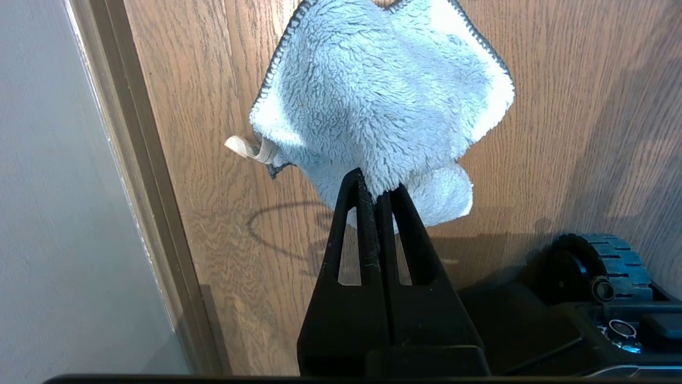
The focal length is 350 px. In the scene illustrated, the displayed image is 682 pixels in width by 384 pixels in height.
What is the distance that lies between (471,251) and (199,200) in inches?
16.77

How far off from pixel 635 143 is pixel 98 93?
665 millimetres

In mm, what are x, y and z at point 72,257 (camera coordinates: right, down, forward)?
(-269, 59, 344)

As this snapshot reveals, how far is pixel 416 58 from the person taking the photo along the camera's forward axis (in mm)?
145

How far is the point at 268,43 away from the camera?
1.363ft

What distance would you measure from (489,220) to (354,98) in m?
0.455

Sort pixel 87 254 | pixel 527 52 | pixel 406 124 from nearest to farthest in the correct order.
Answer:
pixel 406 124 < pixel 87 254 < pixel 527 52

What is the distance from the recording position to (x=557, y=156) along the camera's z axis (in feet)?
1.564

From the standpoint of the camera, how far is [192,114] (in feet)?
1.489

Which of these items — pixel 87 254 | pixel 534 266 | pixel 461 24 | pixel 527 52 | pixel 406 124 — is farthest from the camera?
pixel 534 266

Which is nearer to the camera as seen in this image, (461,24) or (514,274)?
(461,24)

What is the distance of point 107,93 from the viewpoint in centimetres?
37.8

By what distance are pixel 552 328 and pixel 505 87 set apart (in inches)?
12.22

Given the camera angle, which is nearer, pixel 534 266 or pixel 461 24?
pixel 461 24

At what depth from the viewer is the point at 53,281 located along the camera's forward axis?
0.322 meters

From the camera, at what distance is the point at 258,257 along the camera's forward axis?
1.841 ft

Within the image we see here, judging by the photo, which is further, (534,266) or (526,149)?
(534,266)

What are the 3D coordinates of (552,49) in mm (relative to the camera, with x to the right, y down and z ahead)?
(254, -180, 415)

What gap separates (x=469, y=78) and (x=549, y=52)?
346mm

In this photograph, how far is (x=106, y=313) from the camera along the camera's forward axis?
0.395 metres

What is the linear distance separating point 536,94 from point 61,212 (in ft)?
1.790

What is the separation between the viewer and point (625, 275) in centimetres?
42.2

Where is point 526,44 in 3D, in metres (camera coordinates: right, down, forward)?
(0.221, -0.185, 0.413)
